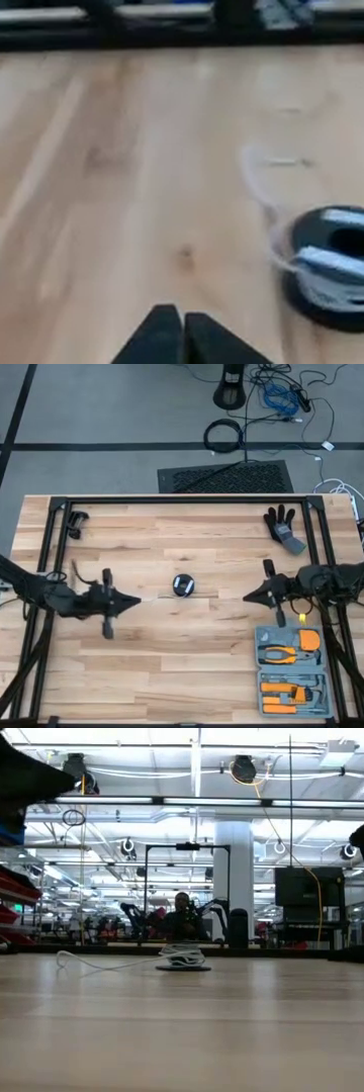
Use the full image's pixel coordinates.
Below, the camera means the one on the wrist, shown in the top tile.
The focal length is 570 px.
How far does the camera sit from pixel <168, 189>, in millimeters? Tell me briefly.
The camera sees pixel <168, 189> at a depth of 408 mm.
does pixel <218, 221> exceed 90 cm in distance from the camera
no
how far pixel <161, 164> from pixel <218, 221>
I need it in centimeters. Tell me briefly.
From pixel <161, 164> to pixel <218, 221> it is 8.6 cm.
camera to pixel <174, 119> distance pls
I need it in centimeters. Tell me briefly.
Looking through the camera, pixel <174, 119> is about 50.8 cm away.
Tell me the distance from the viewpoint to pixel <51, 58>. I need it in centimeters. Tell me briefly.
In camera coordinates, pixel <51, 58> has a depth of 65.6 cm.
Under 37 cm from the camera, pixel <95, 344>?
yes
